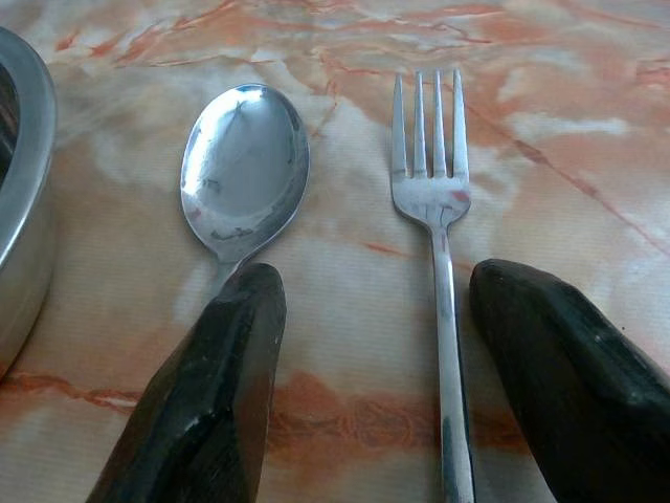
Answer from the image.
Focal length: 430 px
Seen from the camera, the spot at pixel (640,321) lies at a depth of 100 mm.
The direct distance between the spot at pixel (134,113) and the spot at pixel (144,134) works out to 16 mm.
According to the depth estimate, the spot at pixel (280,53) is 182 mm from the camera.
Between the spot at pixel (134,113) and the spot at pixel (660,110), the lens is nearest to the spot at pixel (660,110).
